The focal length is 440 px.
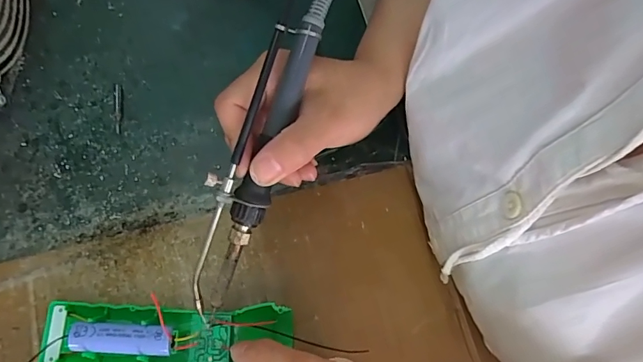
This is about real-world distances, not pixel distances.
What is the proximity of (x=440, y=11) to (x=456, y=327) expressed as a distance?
20.2 cm

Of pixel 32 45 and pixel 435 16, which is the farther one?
pixel 32 45

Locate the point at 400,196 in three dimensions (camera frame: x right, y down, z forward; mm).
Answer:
(56, 11, 333)

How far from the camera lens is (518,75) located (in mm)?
225

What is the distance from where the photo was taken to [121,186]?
319mm

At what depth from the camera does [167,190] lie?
12.69 inches

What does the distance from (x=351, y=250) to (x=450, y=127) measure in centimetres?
11.4

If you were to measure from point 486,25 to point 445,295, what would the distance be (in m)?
0.179

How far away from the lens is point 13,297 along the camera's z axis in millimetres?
280

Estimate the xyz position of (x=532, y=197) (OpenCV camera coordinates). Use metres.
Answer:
(0.095, 0.008, 0.214)

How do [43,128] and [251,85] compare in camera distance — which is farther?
[43,128]

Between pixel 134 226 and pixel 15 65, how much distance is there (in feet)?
0.523

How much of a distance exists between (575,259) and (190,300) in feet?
0.741

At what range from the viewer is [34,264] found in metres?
0.288

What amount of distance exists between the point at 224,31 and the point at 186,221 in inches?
6.49

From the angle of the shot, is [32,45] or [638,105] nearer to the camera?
[638,105]

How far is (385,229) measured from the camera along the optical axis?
1.071 feet

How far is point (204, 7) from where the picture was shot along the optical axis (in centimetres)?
36.4

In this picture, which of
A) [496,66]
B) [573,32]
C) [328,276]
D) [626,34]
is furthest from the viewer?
[328,276]

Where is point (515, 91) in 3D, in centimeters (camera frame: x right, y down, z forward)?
(9.2, -4.3, 22.5)

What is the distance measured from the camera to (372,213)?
12.94 inches

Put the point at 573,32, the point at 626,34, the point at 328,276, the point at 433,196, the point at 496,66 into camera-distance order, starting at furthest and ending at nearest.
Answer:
the point at 328,276
the point at 433,196
the point at 496,66
the point at 573,32
the point at 626,34

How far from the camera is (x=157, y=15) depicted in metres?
0.352
